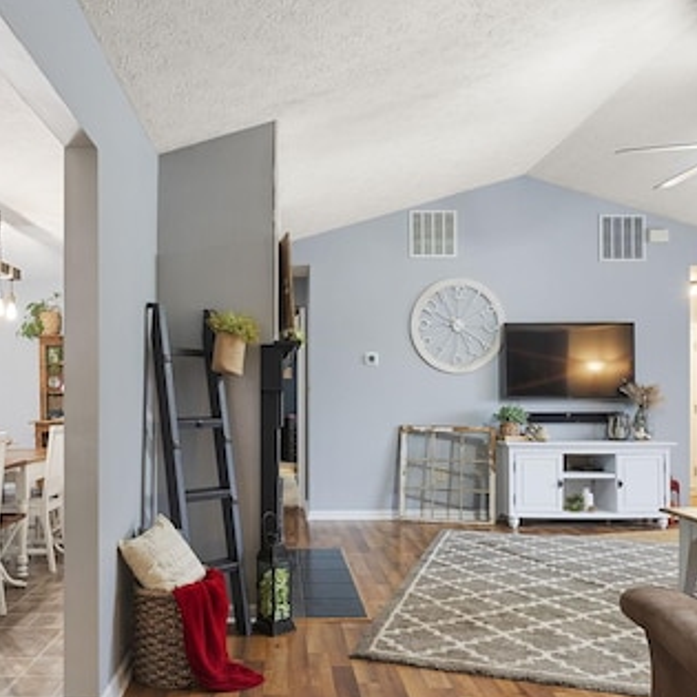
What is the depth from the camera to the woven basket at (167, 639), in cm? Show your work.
Edge pixels: (164, 593), (164, 690)
Real size parallel to the image plane ≈ 38.0 cm
Apparent size = 690 - 593 = 97 px
Focal length ≈ 750 px
Distance from the camera = focal length * real size / apparent size = 750 * 38.0 / 97 = 293.8 cm
